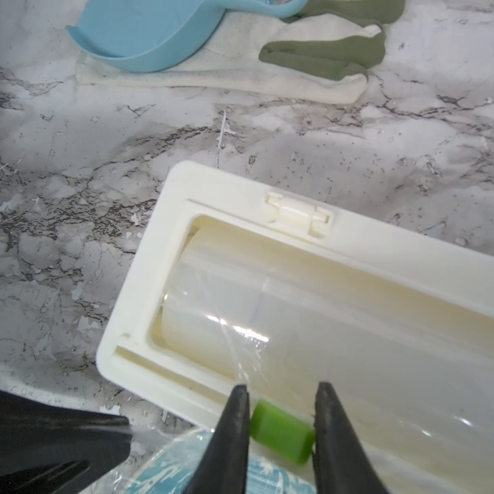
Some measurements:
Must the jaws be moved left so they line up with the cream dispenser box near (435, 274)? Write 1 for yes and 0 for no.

0

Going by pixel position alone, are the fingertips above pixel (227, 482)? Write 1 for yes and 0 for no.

1.

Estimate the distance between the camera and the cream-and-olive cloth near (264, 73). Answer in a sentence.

I'd estimate 20.3 cm.

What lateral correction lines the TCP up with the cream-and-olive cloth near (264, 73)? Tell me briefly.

Should be 1.0 cm left.

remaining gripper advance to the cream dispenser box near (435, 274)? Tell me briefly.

2.6 cm ahead.

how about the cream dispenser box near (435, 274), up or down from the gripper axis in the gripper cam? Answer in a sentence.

Move up in the image.

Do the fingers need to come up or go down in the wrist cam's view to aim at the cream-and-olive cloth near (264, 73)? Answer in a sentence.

Camera frame says up.

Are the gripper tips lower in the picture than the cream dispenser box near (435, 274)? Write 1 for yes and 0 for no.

1.

